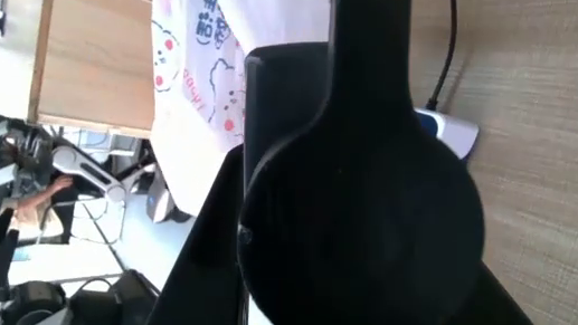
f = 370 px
From the camera's point of view, how much farther is the surface at x=129, y=96 than the bag @ x=200, y=75 (inches)?
About 12.7in.
closer one? the surface at x=141, y=118 / the surface at x=496, y=8
The surface at x=496, y=8.
Taking 5in as the threshold, is the surface at x=540, y=19 beyond it from the camera? Write 1 for yes and 0 for no.
1
How far apart, point to point, are the surface at x=129, y=96 and the surface at x=496, y=8 (inches)?
About 27.5in.
which one is more distant the surface at x=113, y=30 or the surface at x=531, y=245
The surface at x=113, y=30.
Estimate depth: the surface at x=569, y=12. [inches]
About 11.5in.
Kindly provide the distance between the surface at x=540, y=19 and the bag @ x=200, y=75. [inches]
About 13.9in.
